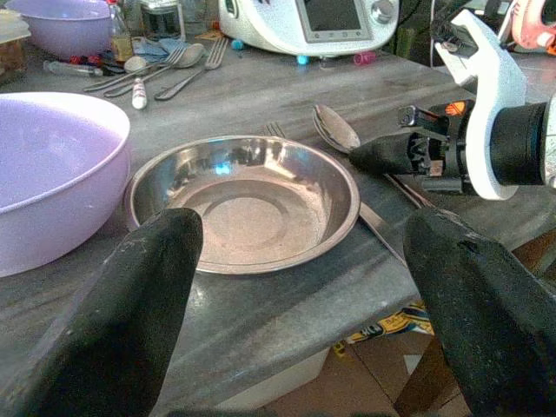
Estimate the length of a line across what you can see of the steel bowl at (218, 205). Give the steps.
True size ~ 13.7 cm
Edge pixels: (126, 205), (359, 205)
Size in the image = 359 - 126 = 233 px
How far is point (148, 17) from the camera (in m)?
0.555
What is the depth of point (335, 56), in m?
0.553
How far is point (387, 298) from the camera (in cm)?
19.7
